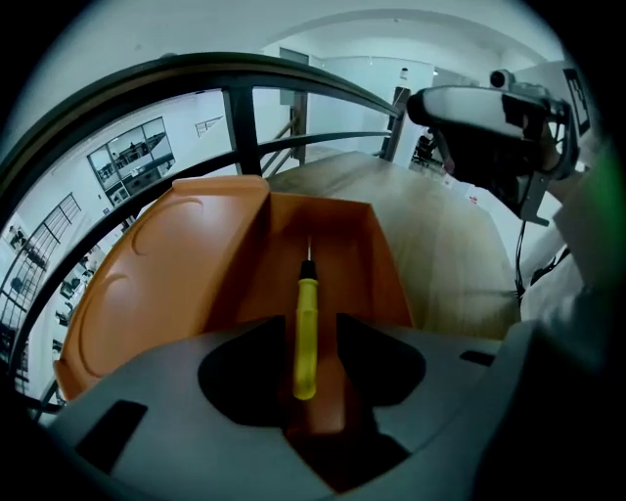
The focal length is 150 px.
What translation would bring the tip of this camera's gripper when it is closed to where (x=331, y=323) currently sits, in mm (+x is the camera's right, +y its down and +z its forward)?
(9, 13, 8)

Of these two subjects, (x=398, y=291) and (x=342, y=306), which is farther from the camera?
(x=342, y=306)

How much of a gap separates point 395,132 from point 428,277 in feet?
5.049

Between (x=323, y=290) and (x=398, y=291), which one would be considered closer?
(x=398, y=291)

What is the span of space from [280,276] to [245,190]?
0.096m

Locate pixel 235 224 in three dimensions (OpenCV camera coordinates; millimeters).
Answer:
(-61, -18, 109)

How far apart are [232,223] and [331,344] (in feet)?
0.433

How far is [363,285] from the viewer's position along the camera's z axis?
0.465 ft

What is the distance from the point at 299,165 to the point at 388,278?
369 mm

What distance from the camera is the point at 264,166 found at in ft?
6.266

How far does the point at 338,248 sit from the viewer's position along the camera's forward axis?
0.557ft

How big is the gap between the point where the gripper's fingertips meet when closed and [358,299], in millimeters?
43

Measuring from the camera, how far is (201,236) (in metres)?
0.098

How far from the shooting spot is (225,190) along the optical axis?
139 millimetres

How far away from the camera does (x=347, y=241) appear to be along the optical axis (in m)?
0.178

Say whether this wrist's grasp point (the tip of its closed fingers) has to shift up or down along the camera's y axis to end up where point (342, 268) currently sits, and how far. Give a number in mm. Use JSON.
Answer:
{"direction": "up", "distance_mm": 30}

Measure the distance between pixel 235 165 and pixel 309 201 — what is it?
0.300 metres

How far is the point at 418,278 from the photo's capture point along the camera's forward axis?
155 millimetres

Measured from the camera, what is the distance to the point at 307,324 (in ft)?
0.361

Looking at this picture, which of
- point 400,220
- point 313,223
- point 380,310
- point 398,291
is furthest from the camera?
point 400,220

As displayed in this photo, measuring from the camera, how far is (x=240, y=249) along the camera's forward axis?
0.102 meters

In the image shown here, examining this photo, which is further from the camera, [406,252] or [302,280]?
[406,252]

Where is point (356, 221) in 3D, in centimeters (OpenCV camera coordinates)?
(5.3, -2.9, 16.8)

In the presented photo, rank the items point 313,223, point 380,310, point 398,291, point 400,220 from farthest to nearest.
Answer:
point 400,220
point 313,223
point 380,310
point 398,291

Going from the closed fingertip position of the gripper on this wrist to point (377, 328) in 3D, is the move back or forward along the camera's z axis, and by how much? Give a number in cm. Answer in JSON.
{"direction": "back", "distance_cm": 4.6}

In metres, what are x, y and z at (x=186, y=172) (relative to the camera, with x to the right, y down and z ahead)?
(-0.249, -0.147, 0.222)

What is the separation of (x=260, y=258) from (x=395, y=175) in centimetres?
44.2
